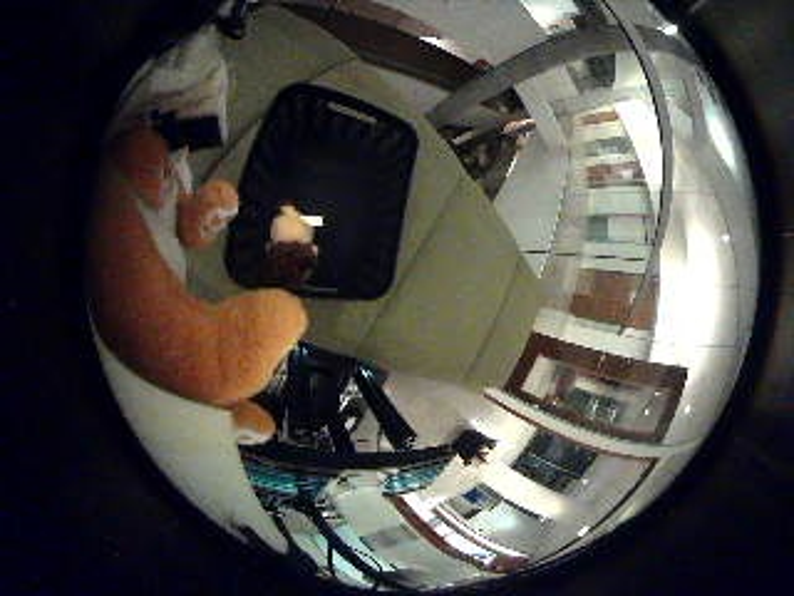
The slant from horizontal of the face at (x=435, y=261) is 0°.
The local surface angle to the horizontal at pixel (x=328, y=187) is 0°.
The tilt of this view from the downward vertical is 32°.
